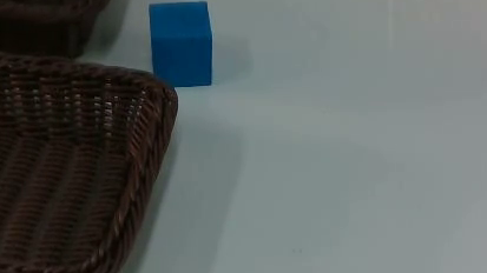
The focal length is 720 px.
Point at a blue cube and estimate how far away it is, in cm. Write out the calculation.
Location: (181, 42)
Endpoints: (179, 3), (183, 86)
Size in pixels = √((183 − 179)² + (86 − 3)²) = 83 px
Actual size ≈ 6.6 cm
Distance from the camera = focal length × actual size / size in pixels = 720 × 6.6 / 83 = 57.3 cm
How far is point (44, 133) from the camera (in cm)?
54.3
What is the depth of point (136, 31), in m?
0.656
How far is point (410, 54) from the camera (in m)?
0.633
